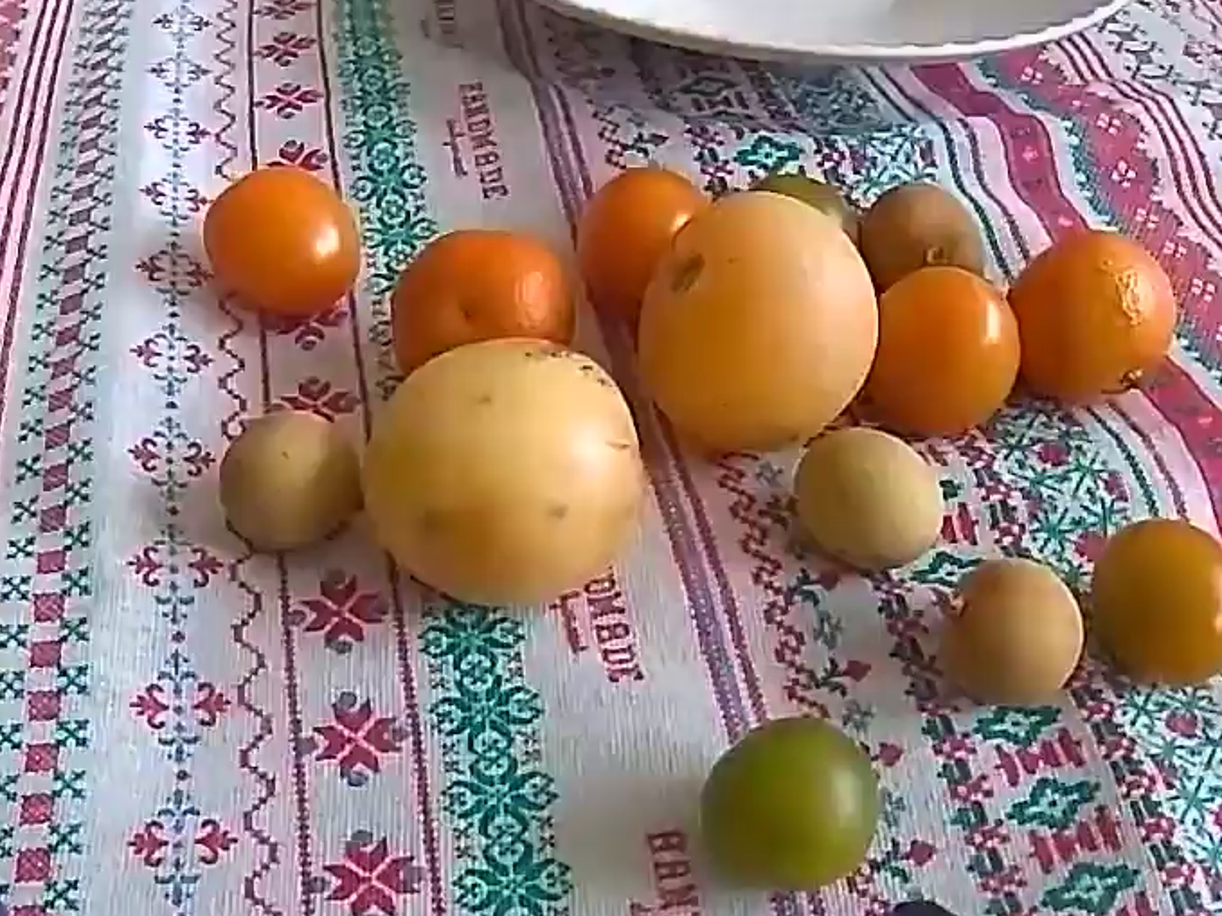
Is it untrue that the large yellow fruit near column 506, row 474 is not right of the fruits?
No
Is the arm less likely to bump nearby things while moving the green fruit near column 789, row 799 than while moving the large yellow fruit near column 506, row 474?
Yes
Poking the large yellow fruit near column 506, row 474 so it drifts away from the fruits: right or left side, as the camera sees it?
Right
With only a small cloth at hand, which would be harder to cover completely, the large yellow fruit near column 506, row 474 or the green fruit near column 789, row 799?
The large yellow fruit
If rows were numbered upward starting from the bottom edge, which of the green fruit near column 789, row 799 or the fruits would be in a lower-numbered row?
The green fruit
